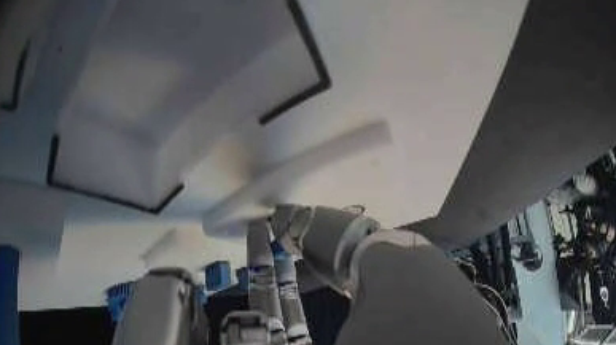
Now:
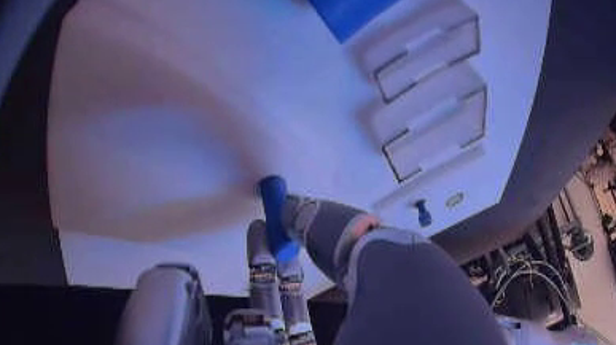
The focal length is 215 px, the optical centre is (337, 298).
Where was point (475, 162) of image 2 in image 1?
[378, 158]
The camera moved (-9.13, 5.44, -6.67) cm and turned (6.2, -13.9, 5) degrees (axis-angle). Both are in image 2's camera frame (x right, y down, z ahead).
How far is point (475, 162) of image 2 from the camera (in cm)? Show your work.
Match in image 1: (378, 158)
Lens distortion: too large to triangulate
Depth ≈ 16.7 cm
